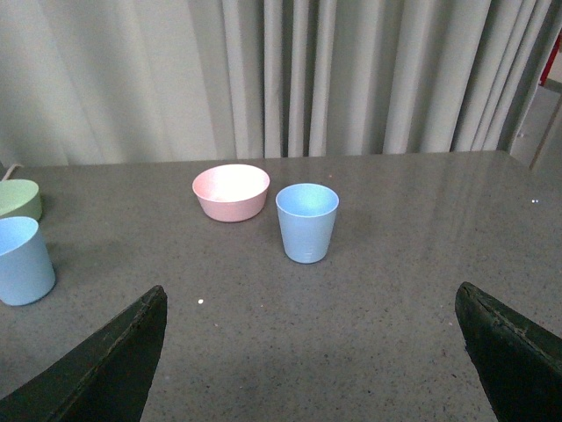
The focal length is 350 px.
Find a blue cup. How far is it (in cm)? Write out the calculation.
Position in the image: (307, 206)
Opposite edges: (307, 184), (307, 263)
Apparent size = 263 - 184 = 79 px
Actual size ≈ 10.2 cm
Depth = focal length * actual size / apparent size = 350 * 10.2 / 79 = 45.2 cm
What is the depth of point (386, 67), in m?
0.652
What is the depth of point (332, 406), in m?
0.297
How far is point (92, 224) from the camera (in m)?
0.534
